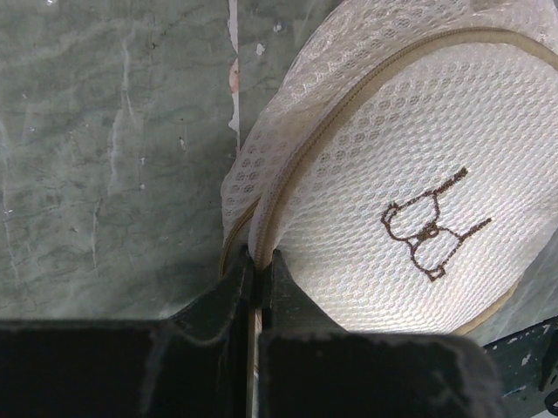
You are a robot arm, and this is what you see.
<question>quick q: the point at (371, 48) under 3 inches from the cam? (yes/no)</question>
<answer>No</answer>
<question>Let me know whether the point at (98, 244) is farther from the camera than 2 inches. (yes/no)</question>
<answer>Yes</answer>
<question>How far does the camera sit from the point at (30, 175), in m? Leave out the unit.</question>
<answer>0.110</answer>
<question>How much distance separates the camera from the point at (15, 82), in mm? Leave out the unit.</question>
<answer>100</answer>
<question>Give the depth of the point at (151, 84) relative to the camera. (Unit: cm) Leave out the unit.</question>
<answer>11.4</answer>
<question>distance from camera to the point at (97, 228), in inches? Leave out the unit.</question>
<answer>4.9</answer>
